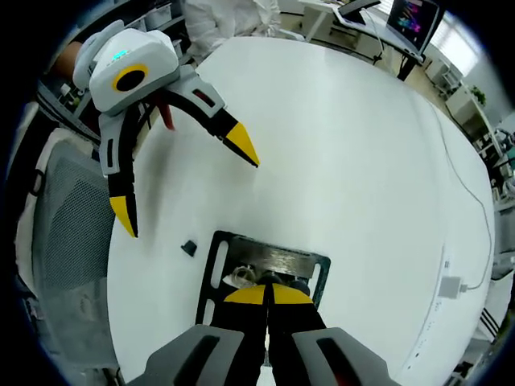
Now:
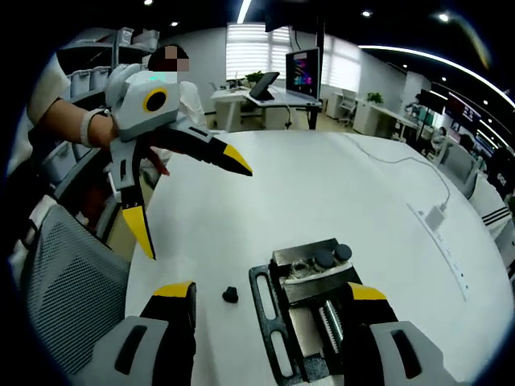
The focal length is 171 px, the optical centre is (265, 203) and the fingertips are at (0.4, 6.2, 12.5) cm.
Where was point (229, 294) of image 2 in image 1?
[187, 248]
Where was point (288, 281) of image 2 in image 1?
[227, 281]
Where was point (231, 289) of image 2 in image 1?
[190, 244]
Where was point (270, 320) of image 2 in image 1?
[212, 288]
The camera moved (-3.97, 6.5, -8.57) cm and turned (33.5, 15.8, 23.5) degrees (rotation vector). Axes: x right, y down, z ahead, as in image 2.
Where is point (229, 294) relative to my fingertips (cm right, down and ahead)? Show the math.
In image 1: (187, 248)
Lens distortion: significant, but it mostly cancels in the depth
Corrected for the turn = (187, 248) rotated by (-33.5, -15.8, -23.5) degrees = (124, 510)
Shift in y = 510 - 294 = 216 px
Pixels from centre = 510 - 203 = 307 px
Depth = (focal length * move down - pixels from centre * move ahead) / shift = (171 * 6.5 - 307 * (-8.57)) / 216 = (1111.5 - (-2630.99)) / 216 = 3742.49 / 216 = 17.3 cm
Right of the camera ~ -4.0 cm
Down from the camera ~ 10.3 cm
Offset = (right, down, depth) - fingertips = (-4.0, 10.3, 17.3) - (0.4, 6.2, 12.5) = (-4.4, 4.1, 4.8) cm
Is that point where the fingertips would close? no
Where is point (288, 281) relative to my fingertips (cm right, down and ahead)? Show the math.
In image 1: (227, 281)
Lens distortion: small
Corrected for the turn = (227, 281) rotated by (-33.5, -15.8, -23.5) degrees = (222, 541)
Shift in y = 541 - 281 = 260 px
Pixels from centre = 541 - 203 = 338 px
Depth = (focal length * move down - pixels from centre * move ahead) / shift = (171 * 6.5 - 338 * (-8.57)) / 260 = (1111.5 - (-2896.66)) / 260 = 4008.16 / 260 = 15.4 cm
Right of the camera ~ 2.2 cm
Down from the camera ~ 7.6 cm
Offset = (right, down, depth) - fingertips = (2.2, 7.6, 15.4) - (0.4, 6.2, 12.5) = (1.8, 1.4, 2.9) cm
Is that point where the fingertips would close? no
